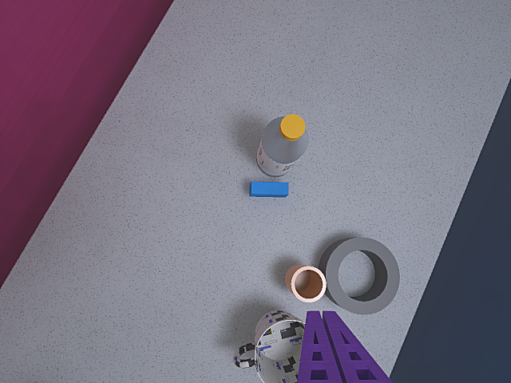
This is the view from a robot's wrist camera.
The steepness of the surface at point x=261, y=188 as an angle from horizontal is 0 deg.
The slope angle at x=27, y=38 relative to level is 90 deg.
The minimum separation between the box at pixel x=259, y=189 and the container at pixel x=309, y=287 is 4.3 inches.
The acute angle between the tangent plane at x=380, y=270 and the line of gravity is 0 deg.
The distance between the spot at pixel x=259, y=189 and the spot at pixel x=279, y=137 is 5.0 inches.
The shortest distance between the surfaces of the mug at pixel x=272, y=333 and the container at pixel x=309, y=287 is 0.9 inches.
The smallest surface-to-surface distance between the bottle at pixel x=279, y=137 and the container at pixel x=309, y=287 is 5.7 inches.
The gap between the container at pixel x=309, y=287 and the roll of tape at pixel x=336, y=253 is 0.3 inches.
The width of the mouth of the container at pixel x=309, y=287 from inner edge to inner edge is 1.6 inches.
